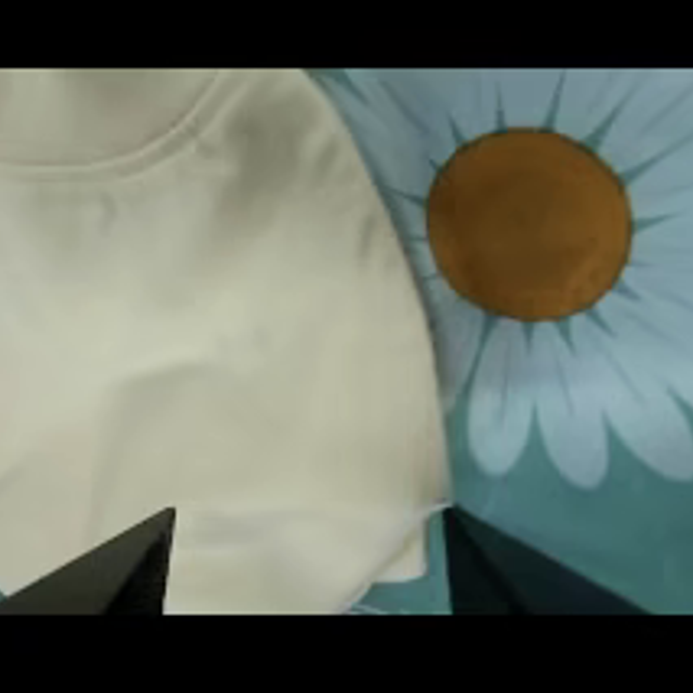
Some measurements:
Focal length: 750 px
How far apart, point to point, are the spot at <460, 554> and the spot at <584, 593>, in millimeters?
44 mm
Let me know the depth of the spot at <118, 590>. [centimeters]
14.4 cm
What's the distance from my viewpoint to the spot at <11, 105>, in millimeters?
188 mm
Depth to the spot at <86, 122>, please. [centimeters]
18.2 cm
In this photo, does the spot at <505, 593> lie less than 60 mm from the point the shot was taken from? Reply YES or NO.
NO
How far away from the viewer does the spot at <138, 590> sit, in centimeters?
15.8 cm
